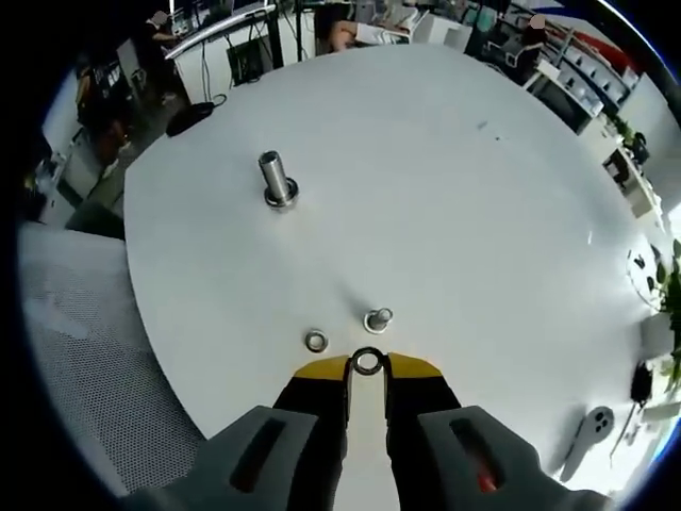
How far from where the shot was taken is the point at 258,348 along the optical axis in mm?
167

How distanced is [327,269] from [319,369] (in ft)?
0.38

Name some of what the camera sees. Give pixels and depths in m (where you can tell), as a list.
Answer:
- white table (447, 192): 0.239 m
- thicker bolt (279, 179): 0.181 m
- thin threaded stud (378, 318)

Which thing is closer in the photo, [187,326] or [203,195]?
[187,326]

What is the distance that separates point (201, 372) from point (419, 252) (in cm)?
23.9

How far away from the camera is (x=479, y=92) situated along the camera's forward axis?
382 millimetres

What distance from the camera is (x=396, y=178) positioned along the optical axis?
0.24m

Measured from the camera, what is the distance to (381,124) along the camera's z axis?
279 millimetres

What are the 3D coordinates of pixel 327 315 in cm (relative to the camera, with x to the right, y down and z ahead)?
(-2.5, 4.9, 18.2)

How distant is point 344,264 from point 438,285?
0.09 metres

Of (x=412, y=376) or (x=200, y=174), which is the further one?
(x=200, y=174)

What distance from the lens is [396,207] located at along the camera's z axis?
225 millimetres

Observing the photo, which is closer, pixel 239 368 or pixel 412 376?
pixel 412 376

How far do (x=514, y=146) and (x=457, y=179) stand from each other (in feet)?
0.66

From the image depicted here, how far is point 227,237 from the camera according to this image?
0.663ft

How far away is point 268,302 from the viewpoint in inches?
7.17

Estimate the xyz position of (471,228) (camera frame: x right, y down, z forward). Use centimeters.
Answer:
(12.5, -3.1, 22.3)

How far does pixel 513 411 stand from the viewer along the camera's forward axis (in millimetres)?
150
